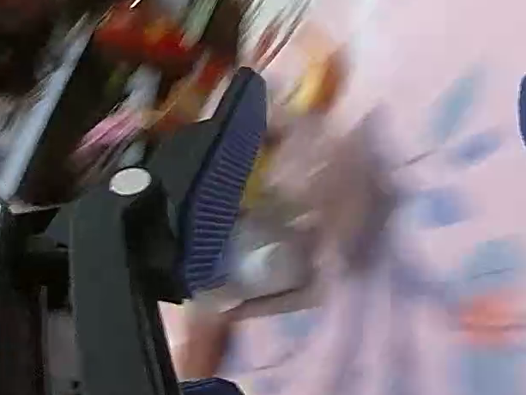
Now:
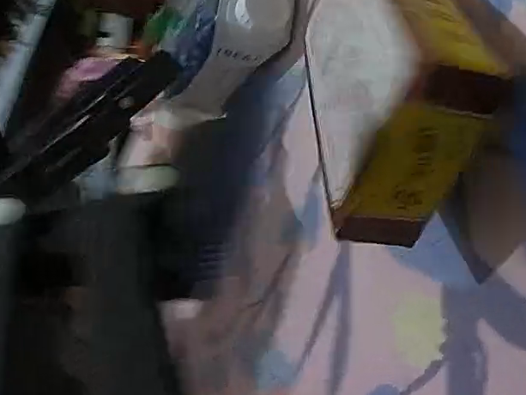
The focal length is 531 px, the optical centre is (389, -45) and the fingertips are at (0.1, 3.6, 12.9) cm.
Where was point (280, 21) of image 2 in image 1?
[293, 277]
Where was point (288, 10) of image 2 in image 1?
[301, 274]
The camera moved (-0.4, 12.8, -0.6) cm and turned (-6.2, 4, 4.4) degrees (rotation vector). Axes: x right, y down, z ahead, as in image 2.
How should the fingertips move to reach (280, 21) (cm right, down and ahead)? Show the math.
In image 1: (293, 277)
Lens distortion: too large to triangulate
Estimated depth ~ 28.5 cm
Right of the camera ~ -6.0 cm
Down from the camera ~ 3.6 cm
From the fingertips = (right, down, depth) - fingertips = (-6.0, 3.6, 28.5) - (0.1, 3.6, 12.9) = (-6.1, 0.0, 15.6) cm
If I closed now, would that point be between the fingertips? no
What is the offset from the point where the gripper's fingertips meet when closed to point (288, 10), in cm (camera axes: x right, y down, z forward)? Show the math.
In image 1: (301, 274)
Lens distortion: too large to triangulate
Estimated depth ~ 29.4 cm
Right of the camera = (x - centre x) * depth / focal length = (288 - 389) * 29.4 / 531 = -5.6 cm
Down from the camera = (y - centre y) * depth / focal length = (10 - (-45)) * 29.4 / 531 = 3.0 cm
From the fingertips = (right, down, depth) - fingertips = (-5.6, 3.0, 29.4) - (0.1, 3.6, 12.9) = (-5.7, -0.6, 16.5) cm
If I closed now, would that point be between the fingertips? no
